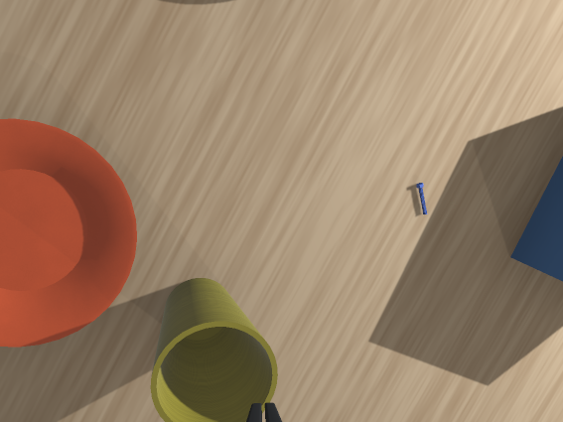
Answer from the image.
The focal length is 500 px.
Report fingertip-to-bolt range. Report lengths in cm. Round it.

Around 25cm

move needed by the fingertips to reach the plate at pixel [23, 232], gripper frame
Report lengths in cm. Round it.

15cm to the left / 4cm up / 15cm forward

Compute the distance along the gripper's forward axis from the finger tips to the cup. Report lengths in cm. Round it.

Around 17cm

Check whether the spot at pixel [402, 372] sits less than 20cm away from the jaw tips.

No

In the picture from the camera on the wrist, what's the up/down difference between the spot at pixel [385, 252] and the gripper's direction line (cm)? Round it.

2cm up

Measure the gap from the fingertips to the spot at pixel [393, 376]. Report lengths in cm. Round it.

Around 27cm

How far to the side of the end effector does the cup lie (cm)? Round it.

3cm to the left

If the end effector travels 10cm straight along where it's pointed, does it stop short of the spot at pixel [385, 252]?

Yes

